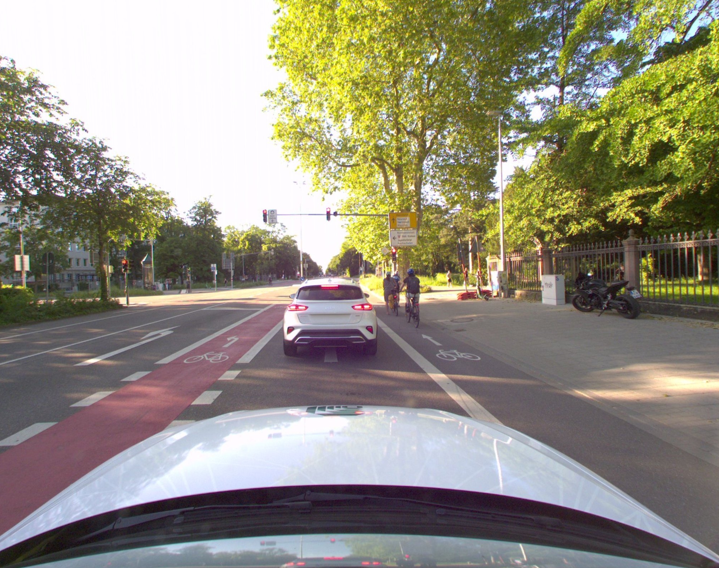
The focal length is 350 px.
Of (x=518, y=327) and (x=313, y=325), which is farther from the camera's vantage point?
(x=518, y=327)

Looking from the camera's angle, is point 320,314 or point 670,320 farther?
point 670,320

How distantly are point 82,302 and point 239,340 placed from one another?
14.6m

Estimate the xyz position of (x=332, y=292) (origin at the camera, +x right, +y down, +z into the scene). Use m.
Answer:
(-0.53, 0.15, 6.31)

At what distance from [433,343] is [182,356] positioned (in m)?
5.28

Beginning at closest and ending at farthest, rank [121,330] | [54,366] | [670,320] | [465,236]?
[54,366] < [670,320] < [121,330] < [465,236]

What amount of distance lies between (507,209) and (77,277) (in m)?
83.0

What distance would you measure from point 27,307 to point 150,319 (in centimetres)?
732

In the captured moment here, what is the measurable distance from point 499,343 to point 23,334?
45.2 ft

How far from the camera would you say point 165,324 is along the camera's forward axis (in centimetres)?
1097

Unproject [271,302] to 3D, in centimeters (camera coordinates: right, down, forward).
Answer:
(-520, 104, 1981)

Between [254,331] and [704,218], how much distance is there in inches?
1104

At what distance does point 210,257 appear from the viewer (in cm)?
6184

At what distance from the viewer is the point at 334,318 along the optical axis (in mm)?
6214

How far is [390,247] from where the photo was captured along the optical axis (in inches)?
972

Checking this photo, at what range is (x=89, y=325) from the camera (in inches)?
457

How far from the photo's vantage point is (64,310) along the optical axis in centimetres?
1588

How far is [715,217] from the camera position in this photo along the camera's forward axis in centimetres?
2163

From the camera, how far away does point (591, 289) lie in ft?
33.0

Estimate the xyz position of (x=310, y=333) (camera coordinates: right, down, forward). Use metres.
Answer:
(-0.92, 0.89, 6.32)

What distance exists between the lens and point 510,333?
8645 mm

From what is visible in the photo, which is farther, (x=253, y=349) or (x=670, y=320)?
(x=670, y=320)

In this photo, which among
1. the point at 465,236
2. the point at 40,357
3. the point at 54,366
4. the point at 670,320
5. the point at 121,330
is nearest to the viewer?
the point at 54,366
